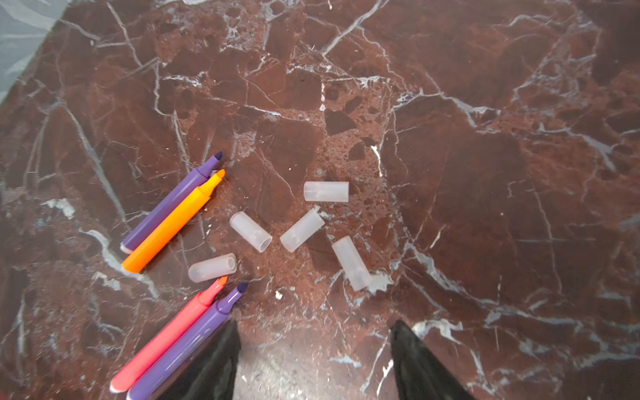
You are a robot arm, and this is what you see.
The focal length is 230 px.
Should someone who says the purple pen near (198, 175) appears left of the gripper in the wrist camera view be corrected?
no
Which direction, right or left, in the camera's frame, would you tell someone to slide the orange pen near (170, 227) so it sits level with the gripper side to side?
right
